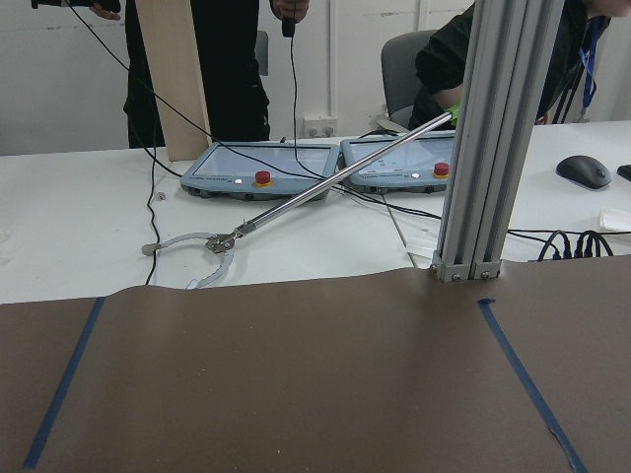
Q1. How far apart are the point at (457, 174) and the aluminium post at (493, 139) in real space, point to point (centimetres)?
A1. About 4.4 cm

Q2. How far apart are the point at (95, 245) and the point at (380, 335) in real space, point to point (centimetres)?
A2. About 54.3 cm

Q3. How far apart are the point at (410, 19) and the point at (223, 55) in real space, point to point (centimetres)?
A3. About 128.3 cm

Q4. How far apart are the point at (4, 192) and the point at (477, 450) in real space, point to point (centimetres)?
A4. About 99.5 cm

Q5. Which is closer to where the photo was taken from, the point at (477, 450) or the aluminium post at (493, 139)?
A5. The point at (477, 450)

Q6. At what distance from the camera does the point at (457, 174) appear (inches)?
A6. About 17.0 in

